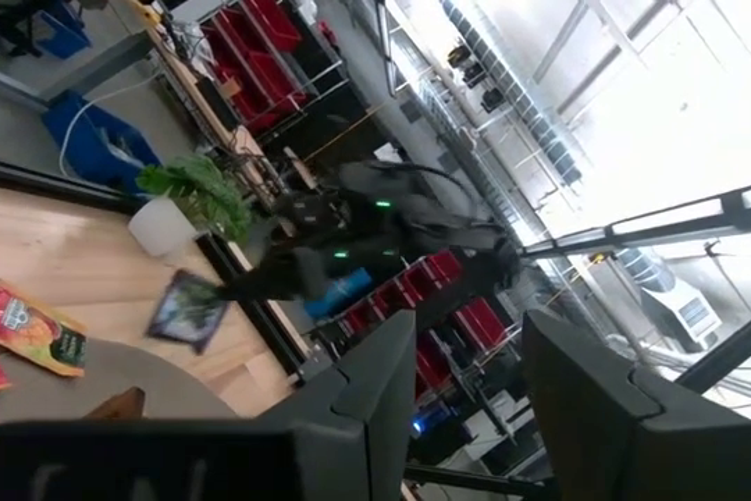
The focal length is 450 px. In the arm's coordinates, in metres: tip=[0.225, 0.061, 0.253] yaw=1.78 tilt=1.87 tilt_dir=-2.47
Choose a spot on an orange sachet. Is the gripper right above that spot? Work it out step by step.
Orange sachet: pixel (24, 326)
Spot straight below the gripper: below the picture
Gap right in the picture ≈ -0.188 m
Gap up in the picture ≈ 0.222 m
Picture right, in the arm's axes = (cos(yaw), sin(yaw)) = (cos(1.78), sin(1.78)) = (-0.208, 0.978)
Picture up, in the arm's axes = (-sin(yaw), cos(yaw)) = (-0.978, -0.208)
Move = gap right × picture right + gap up × picture up = -0.188 × (-0.208, 0.978) + 0.222 × (-0.978, -0.208) = (-0.178, -0.230) m
Goal = tip + move = (0.225, 0.061) + (-0.178, -0.230) = (0.047, -0.169) m
Length of the move = √((-0.178)² + (-0.230)²) = 0.291 m
Lined up (within 0.02 m)? 0.291 ≥ 0.02, so no
